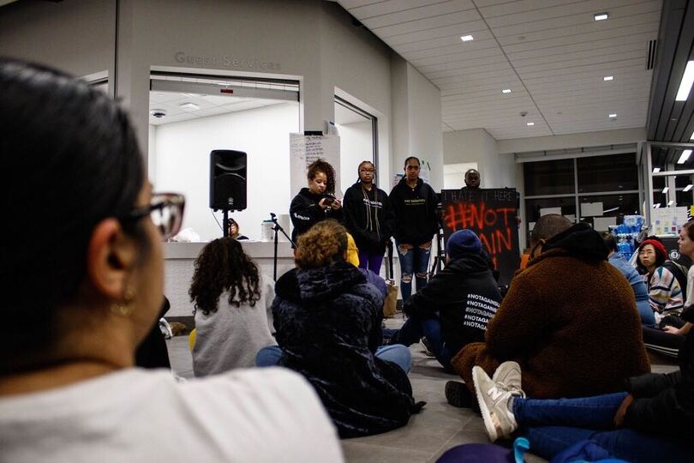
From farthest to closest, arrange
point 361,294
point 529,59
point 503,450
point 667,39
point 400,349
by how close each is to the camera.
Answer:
point 529,59 > point 667,39 > point 400,349 > point 361,294 > point 503,450

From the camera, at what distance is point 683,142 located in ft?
36.8

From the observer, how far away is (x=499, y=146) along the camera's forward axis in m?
12.7

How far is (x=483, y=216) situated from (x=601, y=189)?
8858mm

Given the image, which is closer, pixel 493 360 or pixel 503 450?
pixel 503 450

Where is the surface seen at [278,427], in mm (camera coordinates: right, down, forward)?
(-52, 150, 451)

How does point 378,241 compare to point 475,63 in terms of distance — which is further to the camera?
point 475,63

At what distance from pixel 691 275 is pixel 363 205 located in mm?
2537

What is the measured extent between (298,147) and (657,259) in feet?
11.1

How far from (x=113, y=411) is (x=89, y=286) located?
11cm

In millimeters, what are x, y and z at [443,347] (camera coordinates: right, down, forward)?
(552, 664, 3363)

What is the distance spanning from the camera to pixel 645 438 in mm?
1768

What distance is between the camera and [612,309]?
6.63 ft

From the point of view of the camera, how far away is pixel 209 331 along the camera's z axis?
109 inches

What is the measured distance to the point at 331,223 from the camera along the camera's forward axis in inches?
97.4

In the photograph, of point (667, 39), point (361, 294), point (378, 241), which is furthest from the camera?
point (667, 39)

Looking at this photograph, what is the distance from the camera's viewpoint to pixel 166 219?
56 cm

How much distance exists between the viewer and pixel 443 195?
6293mm

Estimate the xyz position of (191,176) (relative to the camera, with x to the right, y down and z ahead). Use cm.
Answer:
(-251, -89, 948)

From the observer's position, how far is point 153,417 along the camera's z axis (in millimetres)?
416

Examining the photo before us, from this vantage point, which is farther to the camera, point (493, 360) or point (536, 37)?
point (536, 37)

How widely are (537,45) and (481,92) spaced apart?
1988 millimetres

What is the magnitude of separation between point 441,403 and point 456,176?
10090 mm
